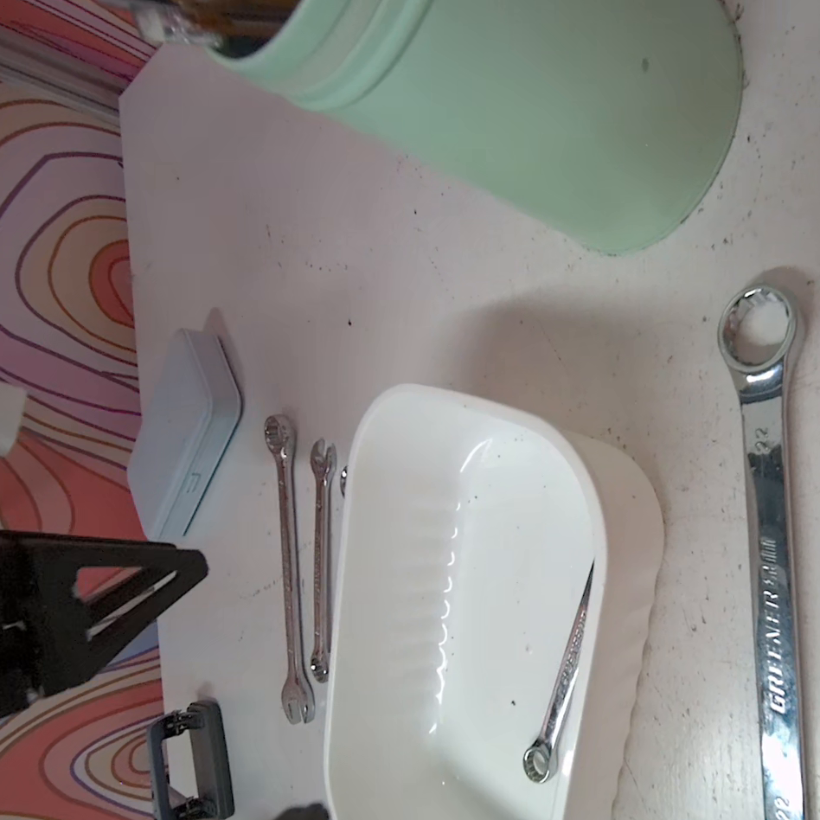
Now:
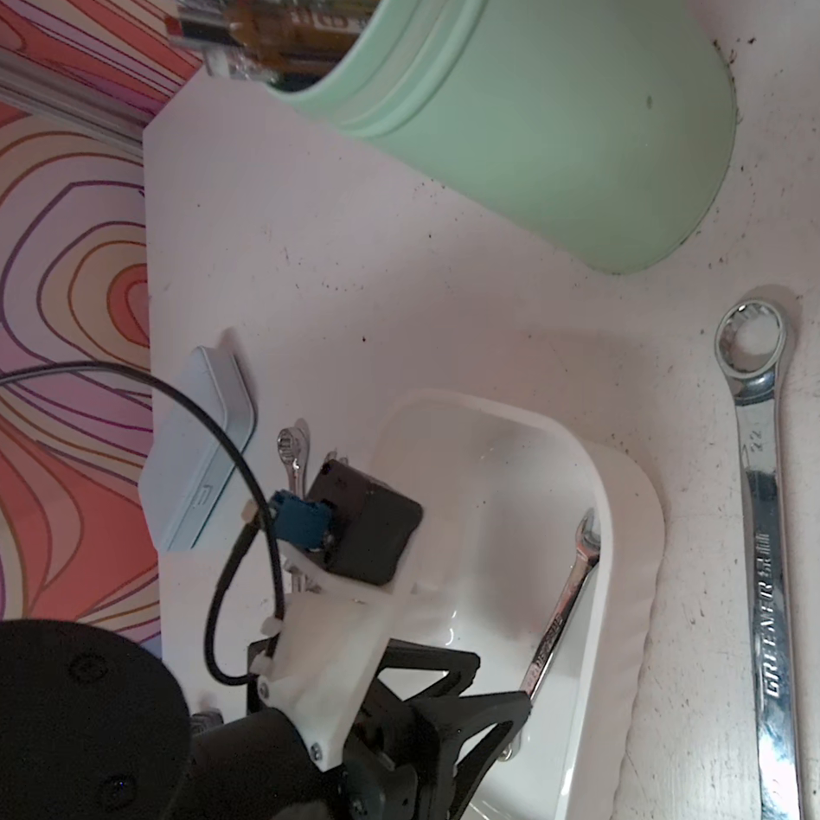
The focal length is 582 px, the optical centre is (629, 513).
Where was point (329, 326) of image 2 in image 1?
[313, 308]
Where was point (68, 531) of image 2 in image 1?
[59, 518]
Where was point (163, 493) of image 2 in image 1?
[153, 477]
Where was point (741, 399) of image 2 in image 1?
[746, 395]
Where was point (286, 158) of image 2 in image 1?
[265, 128]
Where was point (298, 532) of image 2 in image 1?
moved
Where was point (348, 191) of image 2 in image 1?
[329, 163]
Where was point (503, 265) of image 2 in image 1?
[493, 244]
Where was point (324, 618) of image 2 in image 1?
moved
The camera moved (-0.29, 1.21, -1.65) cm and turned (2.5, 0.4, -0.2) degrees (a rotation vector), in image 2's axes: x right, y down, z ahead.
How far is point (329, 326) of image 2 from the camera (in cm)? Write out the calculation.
Match in image 1: (313, 308)
Lens distortion: small, but non-square pixels can throw off triangulation
Estimated depth: about 44.7 cm
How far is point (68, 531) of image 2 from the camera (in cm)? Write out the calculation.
Match in image 1: (59, 518)
Lens distortion: small
With the camera's turn undone = (59, 518) rotated by (-2.5, -0.4, 0.2) degrees = (50, 542)
Disparity in x = 50 - 68 = -18 px
Pixels from centre = 50 - 629 = -579 px
Depth = (focal length * move right - pixels from centre * move ahead) / disparity = (582 * (-0.29) - (-579) * (-1.65)) / (-18) = (-168.78 - 955.35) / (-18) = -1124.13 / (-18) = 62.5 cm
